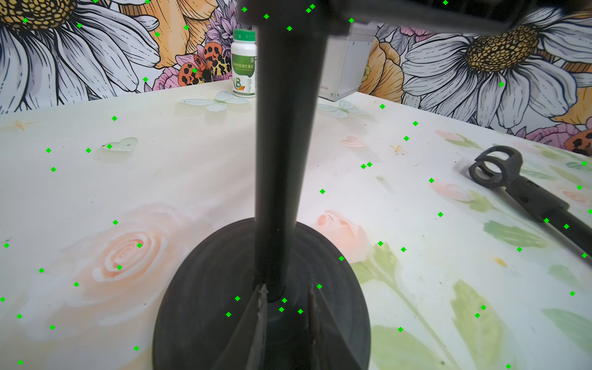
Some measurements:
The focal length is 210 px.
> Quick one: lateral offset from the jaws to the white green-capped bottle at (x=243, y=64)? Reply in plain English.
About 8.6 centimetres to the left.
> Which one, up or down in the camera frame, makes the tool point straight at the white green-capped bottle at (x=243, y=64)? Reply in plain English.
Head up to aim at the white green-capped bottle at (x=243, y=64).
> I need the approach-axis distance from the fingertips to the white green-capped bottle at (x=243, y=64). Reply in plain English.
The white green-capped bottle at (x=243, y=64): 37.7 centimetres.
